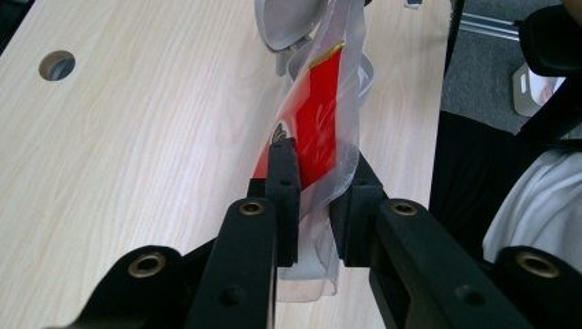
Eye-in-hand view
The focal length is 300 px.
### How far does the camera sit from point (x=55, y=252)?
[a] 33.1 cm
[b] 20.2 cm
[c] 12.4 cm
a

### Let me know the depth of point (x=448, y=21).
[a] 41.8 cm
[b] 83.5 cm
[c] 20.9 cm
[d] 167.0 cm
a

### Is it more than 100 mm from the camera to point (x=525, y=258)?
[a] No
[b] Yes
a

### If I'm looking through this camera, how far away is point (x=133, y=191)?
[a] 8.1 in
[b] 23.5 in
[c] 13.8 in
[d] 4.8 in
c

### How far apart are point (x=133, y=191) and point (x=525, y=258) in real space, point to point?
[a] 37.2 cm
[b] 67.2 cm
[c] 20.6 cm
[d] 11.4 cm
a

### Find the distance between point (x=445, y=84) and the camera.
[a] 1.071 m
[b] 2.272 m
a

